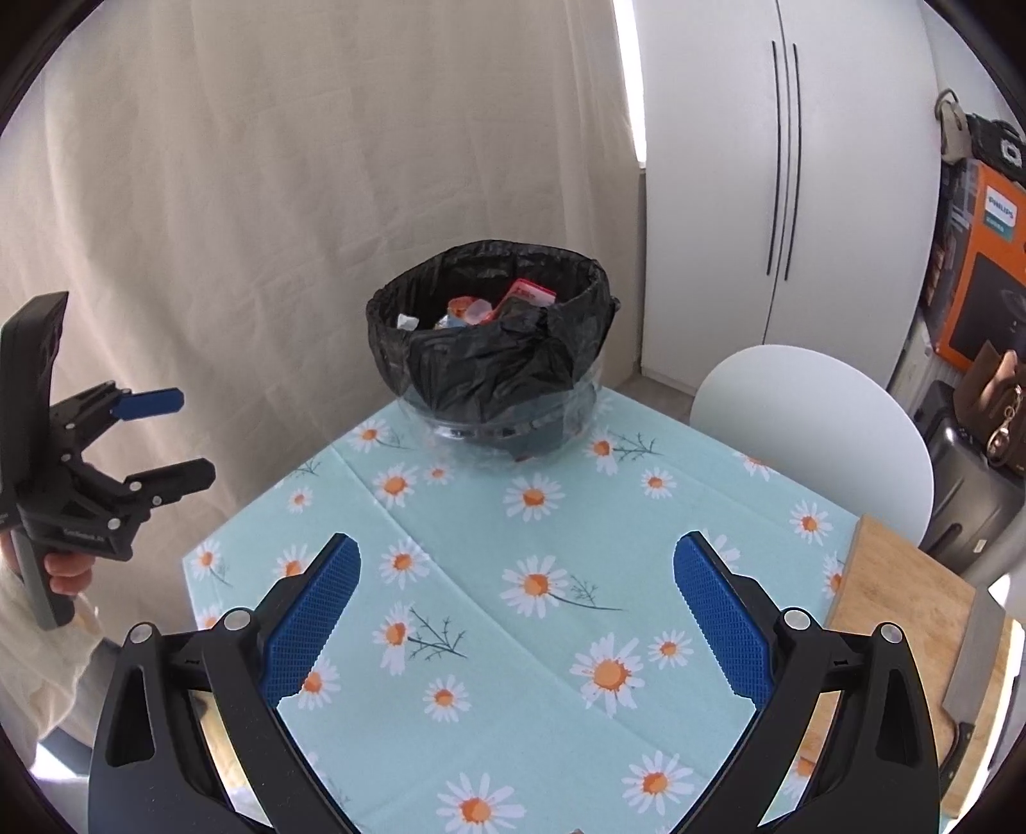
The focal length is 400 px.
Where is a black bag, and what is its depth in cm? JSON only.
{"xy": [461, 374], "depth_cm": 30.2}
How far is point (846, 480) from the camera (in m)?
0.368
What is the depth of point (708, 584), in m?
0.085
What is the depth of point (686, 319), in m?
1.347
